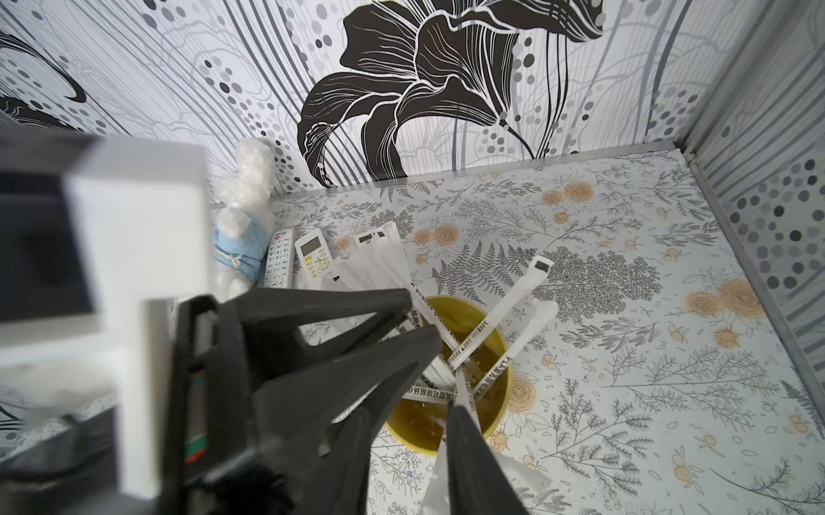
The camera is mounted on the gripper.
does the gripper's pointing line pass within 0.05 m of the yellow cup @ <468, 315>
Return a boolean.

False

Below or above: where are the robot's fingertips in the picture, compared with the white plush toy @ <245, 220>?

The robot's fingertips appear below the white plush toy @ <245, 220> in the picture.

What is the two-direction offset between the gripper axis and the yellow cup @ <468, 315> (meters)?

To line the gripper up with the yellow cup @ <468, 315> in its own frame, it should move 0.052 m to the right and 0.071 m down.

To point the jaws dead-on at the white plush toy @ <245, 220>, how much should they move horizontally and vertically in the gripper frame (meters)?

The gripper should go 0.253 m to the left and 0.062 m down.

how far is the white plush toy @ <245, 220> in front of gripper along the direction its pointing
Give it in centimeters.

35.3 cm.

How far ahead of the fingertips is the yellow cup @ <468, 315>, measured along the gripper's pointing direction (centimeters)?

Around 14.8 cm to go.

